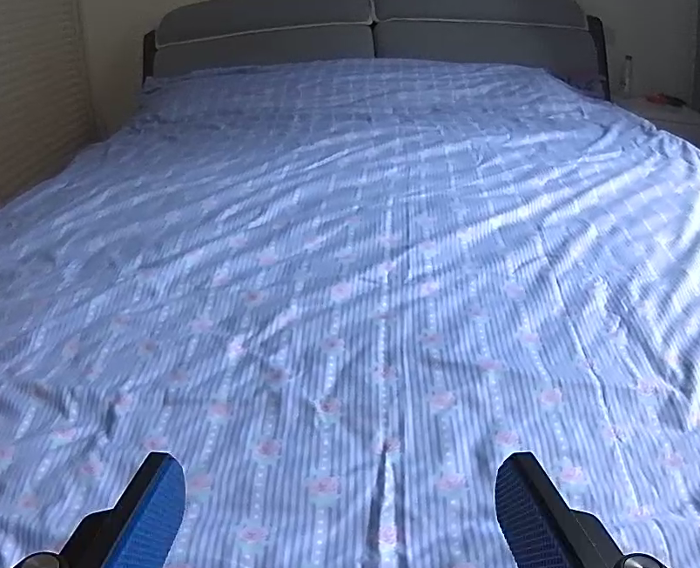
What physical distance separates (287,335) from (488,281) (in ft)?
0.819

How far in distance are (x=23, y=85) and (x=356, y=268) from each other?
6.256 feet

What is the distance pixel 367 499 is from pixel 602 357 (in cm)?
28.9

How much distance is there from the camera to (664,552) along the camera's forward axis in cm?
31.4

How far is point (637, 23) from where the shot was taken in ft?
6.718

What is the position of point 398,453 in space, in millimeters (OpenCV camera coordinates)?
(41, 143, 437)

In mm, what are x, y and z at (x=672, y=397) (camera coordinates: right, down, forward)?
(323, 108, 458)

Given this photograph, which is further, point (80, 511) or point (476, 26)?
point (476, 26)

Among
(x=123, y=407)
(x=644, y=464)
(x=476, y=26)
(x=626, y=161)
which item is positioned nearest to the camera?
(x=644, y=464)

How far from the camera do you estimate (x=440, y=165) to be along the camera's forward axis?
993mm

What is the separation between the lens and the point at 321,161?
3.389 feet

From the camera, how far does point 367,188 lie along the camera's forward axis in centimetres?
89.3

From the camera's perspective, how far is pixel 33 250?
0.799 m

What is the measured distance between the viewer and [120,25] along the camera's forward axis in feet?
7.212

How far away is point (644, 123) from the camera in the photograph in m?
1.446

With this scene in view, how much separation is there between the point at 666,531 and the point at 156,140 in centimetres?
146.5

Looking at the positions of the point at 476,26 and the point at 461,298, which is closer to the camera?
the point at 461,298

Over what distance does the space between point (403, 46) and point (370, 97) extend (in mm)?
531

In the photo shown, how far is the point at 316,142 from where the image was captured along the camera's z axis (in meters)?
1.155

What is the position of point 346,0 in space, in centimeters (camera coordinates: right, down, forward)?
(-0.8, -115.3, 196.6)

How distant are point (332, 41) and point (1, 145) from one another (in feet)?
4.392

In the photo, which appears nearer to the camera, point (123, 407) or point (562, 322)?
point (123, 407)

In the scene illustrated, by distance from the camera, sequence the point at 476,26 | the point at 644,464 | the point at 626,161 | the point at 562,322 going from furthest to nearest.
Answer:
the point at 476,26
the point at 626,161
the point at 562,322
the point at 644,464
